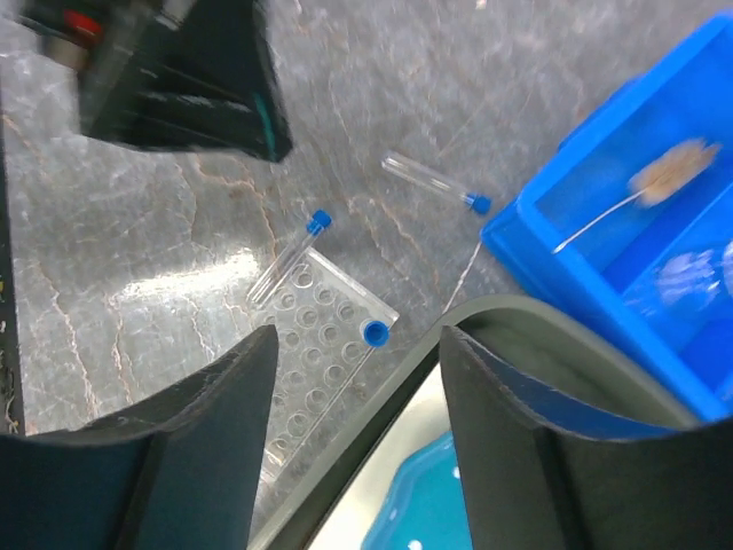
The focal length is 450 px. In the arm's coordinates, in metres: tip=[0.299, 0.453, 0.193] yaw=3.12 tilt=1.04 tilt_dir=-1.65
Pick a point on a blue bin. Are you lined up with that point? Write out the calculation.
Blue bin: pixel (680, 102)
Spot straight below the gripper: (336, 345)
Error right in the picture ≈ 0.254 m
Error up in the picture ≈ 0.179 m
Picture right, in the arm's axes = (cos(yaw), sin(yaw)) = (cos(3.12), sin(3.12)) = (-1.000, 0.022)
Picture up, in the arm's axes = (-sin(yaw), cos(yaw)) = (-0.022, -1.000)
Move = error right × picture right + error up × picture up = 0.254 × (-1.000, 0.022) + 0.179 × (-0.022, -1.000) = (-0.258, -0.173) m
New position = tip + move = (0.299, 0.453) + (-0.258, -0.173) = (0.041, 0.280) m
Length of the move = √((-0.258)² + (-0.173)²) = 0.311 m
Lined up (within 0.02 m)? 0.311 ≥ 0.02, so no
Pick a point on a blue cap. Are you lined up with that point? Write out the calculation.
Blue cap: pixel (375, 331)
Spot straight below the gripper: (336, 345)
Error right in the picture ≈ 0.027 m
Error up in the picture ≈ 0.010 m
Picture right, in the arm's axes = (cos(yaw), sin(yaw)) = (cos(3.12), sin(3.12)) = (-1.000, 0.022)
Picture up, in the arm's axes = (-sin(yaw), cos(yaw)) = (-0.022, -1.000)
Move = error right × picture right + error up × picture up = 0.027 × (-1.000, 0.022) + 0.010 × (-0.022, -1.000) = (-0.027, -0.009) m
New position = tip + move = (0.299, 0.453) + (-0.027, -0.009) = (0.272, 0.444) m
Length of the move = √((-0.027)² + (-0.009)²) = 0.028 m
Lined up (within 0.02 m)? 0.028 ≥ 0.02, so no
